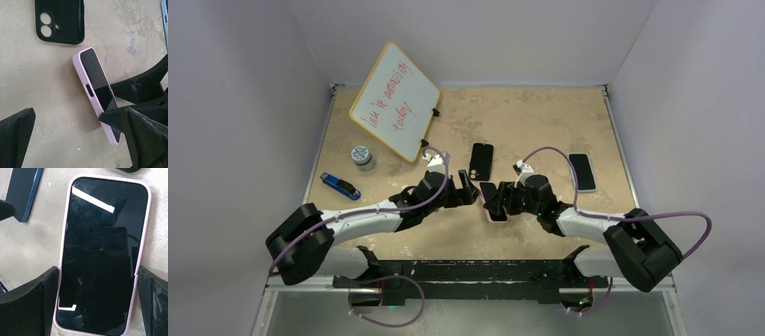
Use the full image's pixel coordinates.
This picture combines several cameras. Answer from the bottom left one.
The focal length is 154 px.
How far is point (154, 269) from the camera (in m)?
0.14
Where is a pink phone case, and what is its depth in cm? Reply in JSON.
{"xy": [64, 237], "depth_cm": 14.2}
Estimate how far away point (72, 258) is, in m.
0.14
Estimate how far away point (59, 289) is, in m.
0.14
